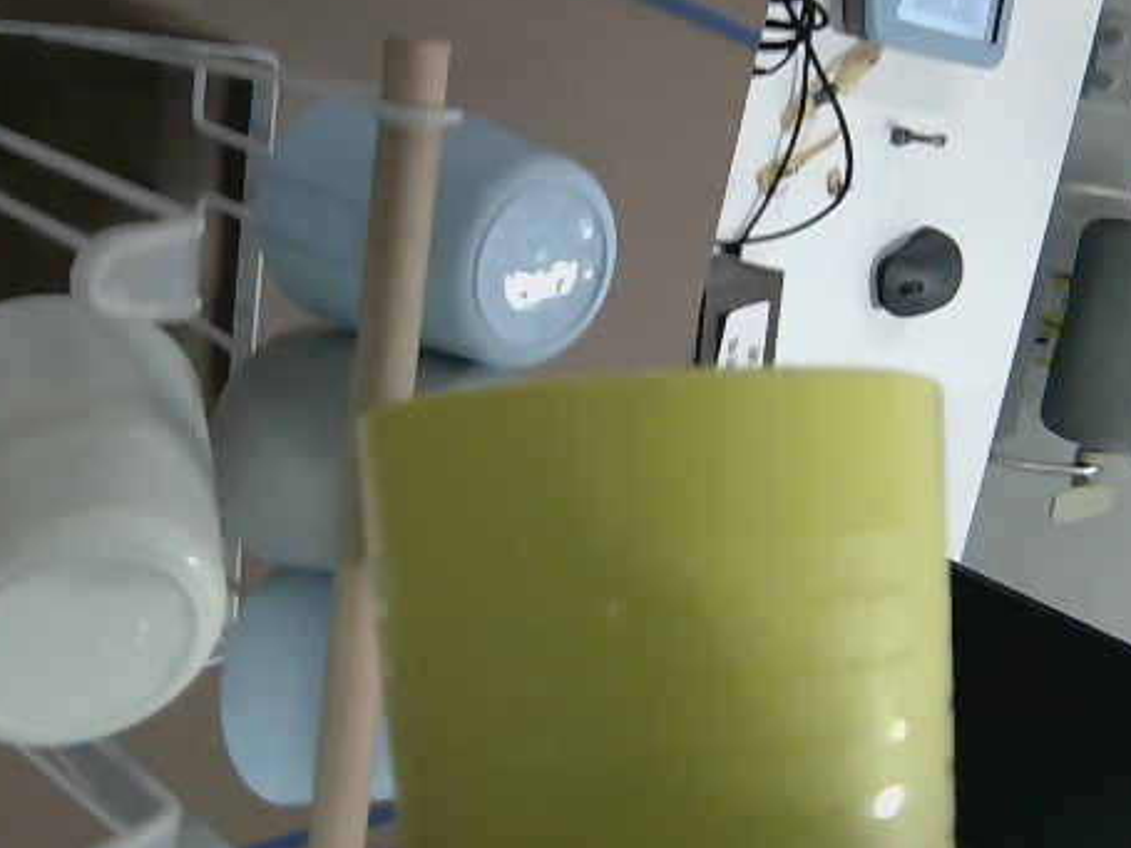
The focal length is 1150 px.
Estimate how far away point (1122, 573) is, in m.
2.281
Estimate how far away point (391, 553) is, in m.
0.102
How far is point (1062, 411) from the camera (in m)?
2.018
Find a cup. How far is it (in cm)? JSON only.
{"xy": [662, 588], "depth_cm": 8.7}
